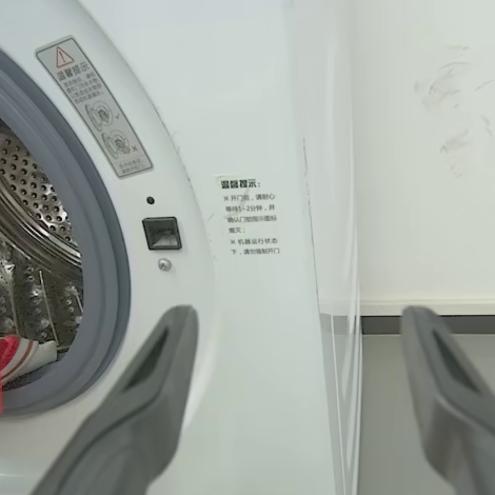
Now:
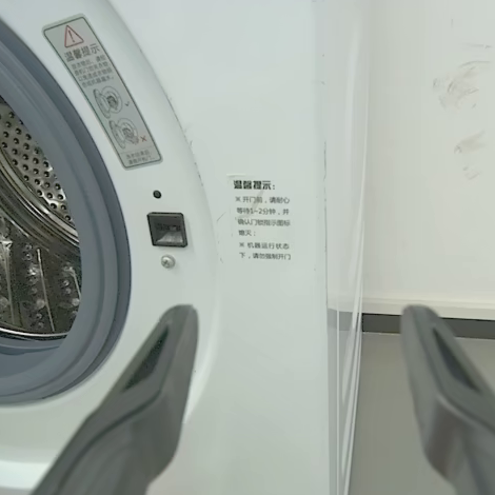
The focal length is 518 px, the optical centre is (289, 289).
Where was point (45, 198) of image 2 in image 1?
[45, 221]
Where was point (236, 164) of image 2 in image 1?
[223, 165]
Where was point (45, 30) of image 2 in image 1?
[37, 52]
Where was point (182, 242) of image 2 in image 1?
[177, 245]
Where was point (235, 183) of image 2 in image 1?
[223, 183]
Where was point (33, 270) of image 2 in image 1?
[36, 291]
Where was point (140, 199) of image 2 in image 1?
[135, 206]
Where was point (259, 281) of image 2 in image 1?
[251, 277]
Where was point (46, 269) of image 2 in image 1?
[49, 289]
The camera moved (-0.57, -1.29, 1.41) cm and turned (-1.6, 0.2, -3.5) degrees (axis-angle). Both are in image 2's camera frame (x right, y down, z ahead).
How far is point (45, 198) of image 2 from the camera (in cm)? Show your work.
In image 1: (45, 221)
Lens distortion: small
With the camera's turn undone = (45, 221) rotated by (1.6, -0.2, 3.5) degrees = (47, 191)
Shift in y = 191 - 198 = -7 px, too small to triangulate
Estimated depth ≈ 77.6 cm
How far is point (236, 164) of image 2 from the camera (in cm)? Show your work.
In image 1: (223, 165)
Lens distortion: small
With the camera's turn undone = (223, 165) rotated by (1.6, -0.2, 3.5) degrees = (229, 146)
Shift in y = 146 - 164 = -18 px
Pixels from centre = 146 - 289 = -143 px
Depth = (focal length · move down - pixels from centre · move ahead) / shift = (518 · (-1.29) - (-143) · 1.41) / (-18) = (-668.22 - (-201.63)) / (-18) = -466.59 / (-18) = 25.9 cm
